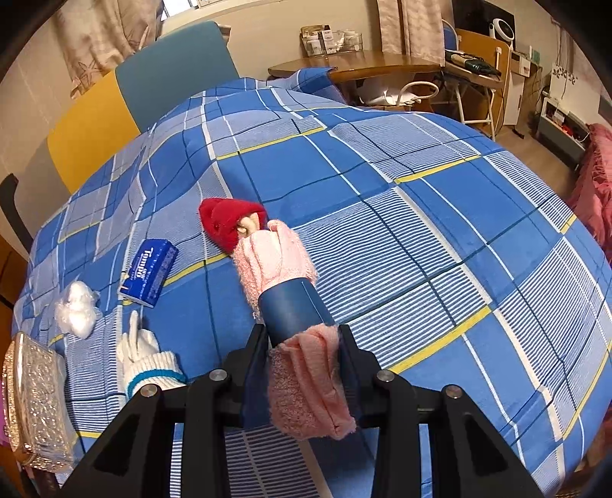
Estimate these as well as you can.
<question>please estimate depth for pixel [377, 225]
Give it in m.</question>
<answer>0.207 m</answer>
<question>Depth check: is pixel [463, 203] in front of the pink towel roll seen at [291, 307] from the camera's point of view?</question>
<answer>no</answer>
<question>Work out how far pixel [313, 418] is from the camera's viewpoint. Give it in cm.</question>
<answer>9.1 cm</answer>
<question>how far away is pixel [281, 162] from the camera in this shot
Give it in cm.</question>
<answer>28.1 cm</answer>
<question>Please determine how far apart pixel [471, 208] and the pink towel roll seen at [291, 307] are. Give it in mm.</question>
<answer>217 mm</answer>
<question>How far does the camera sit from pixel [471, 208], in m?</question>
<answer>0.194 m</answer>
